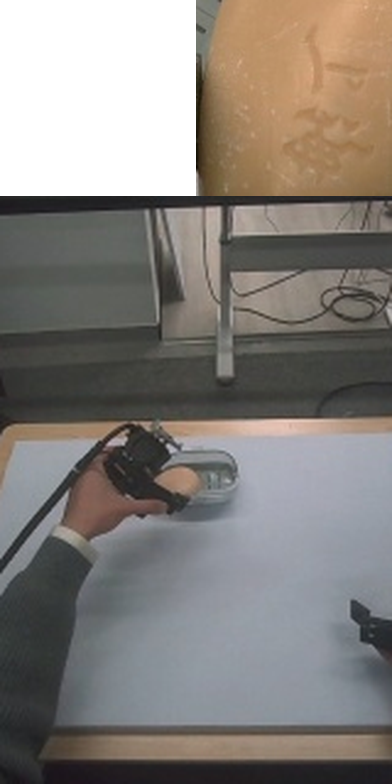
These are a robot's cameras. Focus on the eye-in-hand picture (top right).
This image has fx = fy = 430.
**Depth estimate for the tan oval soap bar at column 330, row 126, please. Roughly is fine.**
3 inches

**How far apart are the point at column 218, row 95 and the tan oval soap bar at column 330, row 126 in real space, point to point? Roughly is fine.**
1 inch

**What's the z-distance of the point at column 214, row 63 from the camera? Roughly is fine.**
3 inches

**Tell me the distance from the camera to the point at column 253, row 108. Roughly is fine.**
3 inches

